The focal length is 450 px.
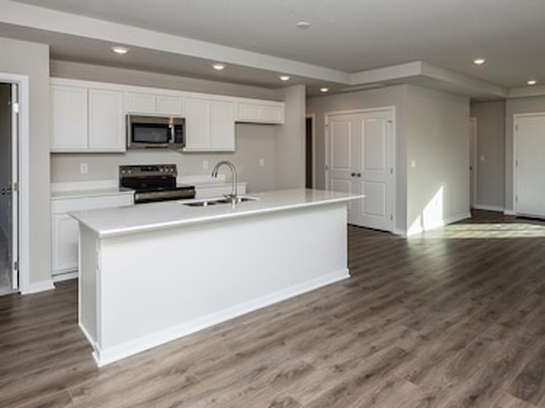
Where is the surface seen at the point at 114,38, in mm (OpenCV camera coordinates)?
(-1457, -1541, 4391)

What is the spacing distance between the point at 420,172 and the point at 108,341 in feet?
18.4

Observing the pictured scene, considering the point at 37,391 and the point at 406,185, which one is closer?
the point at 37,391

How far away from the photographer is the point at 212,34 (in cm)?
469

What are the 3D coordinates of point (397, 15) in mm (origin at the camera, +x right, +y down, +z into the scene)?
(1125, -1680, 3953)

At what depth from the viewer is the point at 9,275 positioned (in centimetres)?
503

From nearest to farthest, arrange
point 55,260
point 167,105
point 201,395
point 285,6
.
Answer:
point 201,395, point 285,6, point 55,260, point 167,105

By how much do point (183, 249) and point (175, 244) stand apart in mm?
82

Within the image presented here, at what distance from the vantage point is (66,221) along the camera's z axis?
4.88 m

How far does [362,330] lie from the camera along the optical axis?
3.36 meters

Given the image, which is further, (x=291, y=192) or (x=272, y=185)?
(x=272, y=185)

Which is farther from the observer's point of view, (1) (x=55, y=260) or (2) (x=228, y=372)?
(1) (x=55, y=260)

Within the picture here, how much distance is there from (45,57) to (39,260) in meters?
1.93

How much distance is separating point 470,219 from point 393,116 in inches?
110

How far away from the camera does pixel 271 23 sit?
14.1 ft

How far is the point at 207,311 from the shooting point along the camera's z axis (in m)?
3.55

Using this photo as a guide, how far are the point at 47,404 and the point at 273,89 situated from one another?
5.78 meters

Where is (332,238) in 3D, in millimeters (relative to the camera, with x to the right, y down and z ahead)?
(635, 368, 4623)

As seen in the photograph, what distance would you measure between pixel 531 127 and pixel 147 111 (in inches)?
275

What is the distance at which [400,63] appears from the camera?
19.5ft

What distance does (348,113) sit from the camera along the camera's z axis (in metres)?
7.69

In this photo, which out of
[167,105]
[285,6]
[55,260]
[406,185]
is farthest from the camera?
[406,185]

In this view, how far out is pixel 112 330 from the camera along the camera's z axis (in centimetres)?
305
